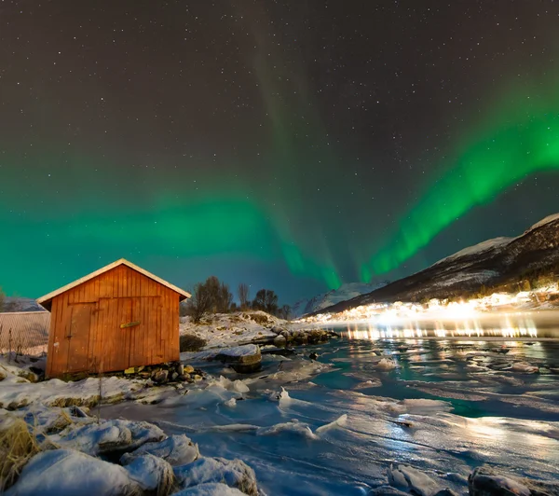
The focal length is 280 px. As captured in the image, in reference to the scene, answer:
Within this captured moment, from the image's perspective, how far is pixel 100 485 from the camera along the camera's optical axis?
2.55m

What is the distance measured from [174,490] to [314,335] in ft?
129

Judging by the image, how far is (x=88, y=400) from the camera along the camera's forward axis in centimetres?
915

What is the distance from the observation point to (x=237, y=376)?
1538cm

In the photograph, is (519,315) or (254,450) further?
(519,315)

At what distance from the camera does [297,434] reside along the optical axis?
6.01 meters

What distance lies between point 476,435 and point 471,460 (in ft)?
4.38

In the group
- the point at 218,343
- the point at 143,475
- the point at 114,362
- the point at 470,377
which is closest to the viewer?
the point at 143,475

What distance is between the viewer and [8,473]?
8.36 ft

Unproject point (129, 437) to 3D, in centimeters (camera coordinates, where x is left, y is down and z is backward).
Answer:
(219, 276, -411)

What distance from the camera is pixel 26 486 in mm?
2422

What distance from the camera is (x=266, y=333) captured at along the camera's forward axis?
1705 inches

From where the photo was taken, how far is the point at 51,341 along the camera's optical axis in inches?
495

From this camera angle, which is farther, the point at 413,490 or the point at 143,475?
the point at 413,490

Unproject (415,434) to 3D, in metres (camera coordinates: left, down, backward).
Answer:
(-2.80, 3.82, -5.80)

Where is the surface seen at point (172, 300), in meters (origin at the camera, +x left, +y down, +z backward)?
(5.85, 2.89, -15.48)

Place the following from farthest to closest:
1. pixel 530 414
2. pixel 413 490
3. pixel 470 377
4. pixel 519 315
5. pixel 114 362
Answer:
pixel 519 315 > pixel 114 362 > pixel 470 377 > pixel 530 414 > pixel 413 490

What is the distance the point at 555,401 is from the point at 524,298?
78.0 m

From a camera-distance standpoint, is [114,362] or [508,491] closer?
[508,491]

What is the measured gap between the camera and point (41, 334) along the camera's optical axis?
72.6 ft

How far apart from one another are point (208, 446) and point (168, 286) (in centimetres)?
1102

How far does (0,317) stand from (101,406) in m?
19.5

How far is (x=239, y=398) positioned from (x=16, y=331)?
21642mm
